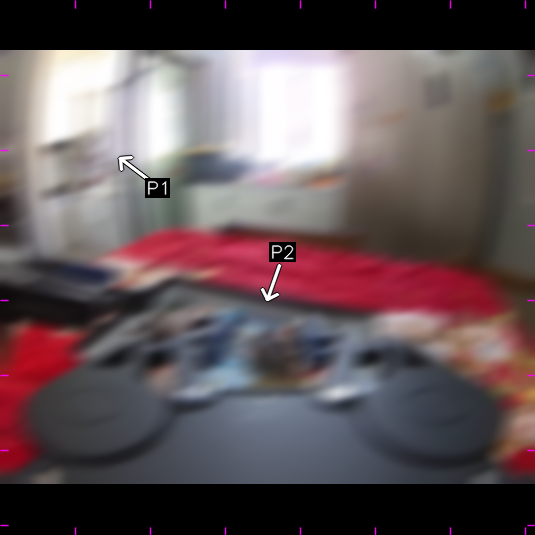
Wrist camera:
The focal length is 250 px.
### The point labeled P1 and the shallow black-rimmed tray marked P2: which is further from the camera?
The point labeled P1.

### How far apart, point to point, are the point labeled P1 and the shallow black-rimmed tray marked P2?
Approx. 366.4 cm.

